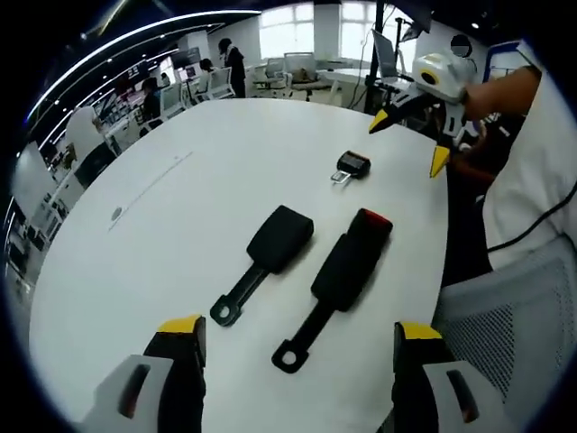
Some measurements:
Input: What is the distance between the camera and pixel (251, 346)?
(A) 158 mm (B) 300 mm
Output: A
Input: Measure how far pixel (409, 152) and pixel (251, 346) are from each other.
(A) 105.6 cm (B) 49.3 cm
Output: B
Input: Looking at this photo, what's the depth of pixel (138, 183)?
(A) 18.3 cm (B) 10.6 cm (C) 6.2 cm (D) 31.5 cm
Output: D
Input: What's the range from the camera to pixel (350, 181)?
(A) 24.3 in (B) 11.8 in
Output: B
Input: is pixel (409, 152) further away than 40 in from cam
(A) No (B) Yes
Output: A
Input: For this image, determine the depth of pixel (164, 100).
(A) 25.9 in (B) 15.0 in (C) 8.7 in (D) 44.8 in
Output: D
